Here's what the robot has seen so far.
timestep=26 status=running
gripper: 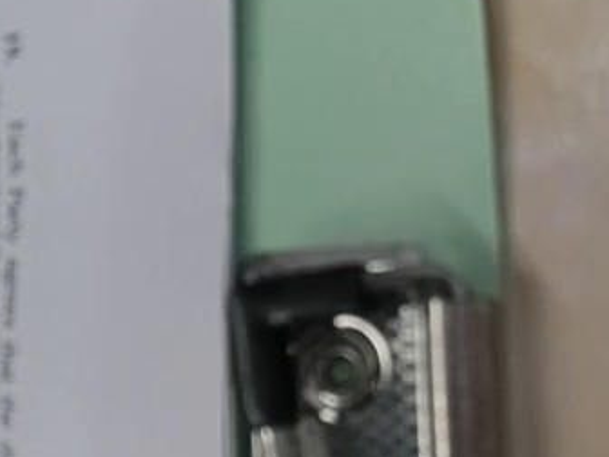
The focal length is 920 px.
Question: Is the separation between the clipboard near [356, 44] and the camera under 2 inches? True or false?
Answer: false

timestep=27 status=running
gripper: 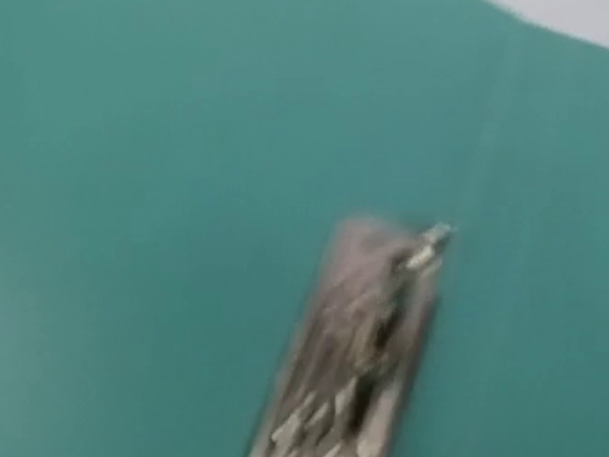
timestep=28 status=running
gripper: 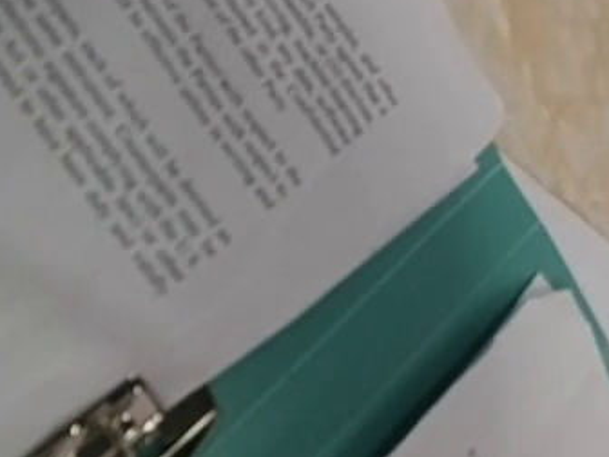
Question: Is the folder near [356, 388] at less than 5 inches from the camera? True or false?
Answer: false

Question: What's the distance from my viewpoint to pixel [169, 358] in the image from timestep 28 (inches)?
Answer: roughly 7.7 inches

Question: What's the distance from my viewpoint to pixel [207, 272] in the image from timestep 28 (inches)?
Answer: roughly 8.0 inches

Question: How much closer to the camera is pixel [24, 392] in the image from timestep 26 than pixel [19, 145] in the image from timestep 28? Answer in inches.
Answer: 2.6 inches

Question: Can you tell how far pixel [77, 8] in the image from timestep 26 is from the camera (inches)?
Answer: roughly 4.9 inches

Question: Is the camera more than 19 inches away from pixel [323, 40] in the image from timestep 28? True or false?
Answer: false

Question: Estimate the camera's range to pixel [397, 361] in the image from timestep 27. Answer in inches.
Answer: roughly 10.1 inches

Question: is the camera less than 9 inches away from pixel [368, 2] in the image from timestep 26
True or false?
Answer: true

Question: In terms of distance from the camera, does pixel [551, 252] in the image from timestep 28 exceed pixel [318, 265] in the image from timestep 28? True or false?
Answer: true

